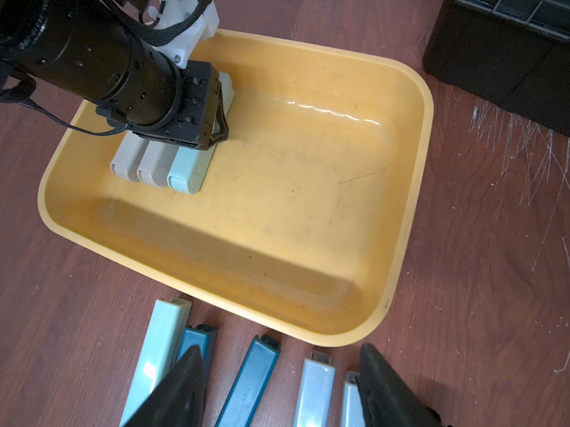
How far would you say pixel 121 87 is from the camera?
0.602ft

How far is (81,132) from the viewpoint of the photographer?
0.927 feet

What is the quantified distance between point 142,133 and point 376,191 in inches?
9.60

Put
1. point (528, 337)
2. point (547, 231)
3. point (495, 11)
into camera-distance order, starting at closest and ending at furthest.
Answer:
point (495, 11) → point (528, 337) → point (547, 231)

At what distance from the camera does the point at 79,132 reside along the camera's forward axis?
11.03 inches

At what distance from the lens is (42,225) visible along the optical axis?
1.067 feet

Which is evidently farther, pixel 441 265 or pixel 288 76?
pixel 288 76

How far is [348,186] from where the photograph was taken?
291 mm

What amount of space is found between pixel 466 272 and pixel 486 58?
19.7 centimetres

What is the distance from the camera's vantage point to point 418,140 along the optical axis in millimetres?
226

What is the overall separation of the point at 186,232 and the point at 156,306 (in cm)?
8.1

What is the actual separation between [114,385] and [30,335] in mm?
119

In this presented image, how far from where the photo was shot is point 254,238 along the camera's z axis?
0.943ft

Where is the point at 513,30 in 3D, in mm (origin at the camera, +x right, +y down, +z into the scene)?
(193, -144, 218)

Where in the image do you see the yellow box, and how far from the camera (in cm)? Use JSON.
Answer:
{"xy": [421, 148], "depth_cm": 21.8}

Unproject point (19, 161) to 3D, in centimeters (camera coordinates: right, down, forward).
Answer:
(-36.6, -6.6, 35.6)

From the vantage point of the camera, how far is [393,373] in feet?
0.252

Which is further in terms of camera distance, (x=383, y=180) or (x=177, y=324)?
(x=383, y=180)
